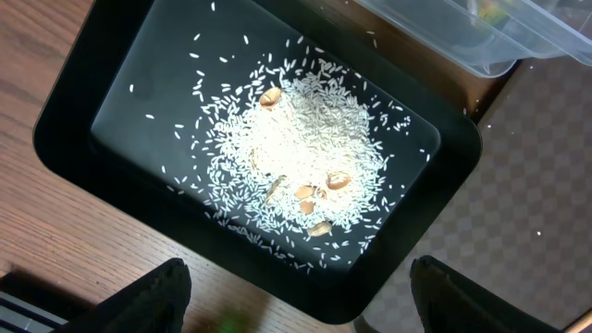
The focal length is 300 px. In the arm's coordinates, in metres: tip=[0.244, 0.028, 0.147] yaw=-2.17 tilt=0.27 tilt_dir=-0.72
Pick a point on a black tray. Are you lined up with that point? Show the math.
Black tray: pixel (105, 147)
Spot straight below the gripper: (290, 174)
Error right in the image ≈ -0.150 m
Error up in the image ≈ 0.020 m
Image right, in the arm's axes = (cos(yaw), sin(yaw)) = (cos(-2.17), sin(-2.17)) = (-0.564, -0.826)
Image up, in the arm's axes = (-sin(yaw), cos(yaw)) = (0.826, -0.564)
Move = error right × image right + error up × image up = -0.150 × (-0.564, -0.826) + 0.020 × (0.826, -0.564) = (0.101, 0.113) m
Target = tip + move = (0.244, 0.028) + (0.101, 0.113) = (0.345, 0.141) m
Distance to move = √(0.101² + 0.113²) = 0.152 m
Lined up (within 0.02 m)? 0.152 ≥ 0.02, so no
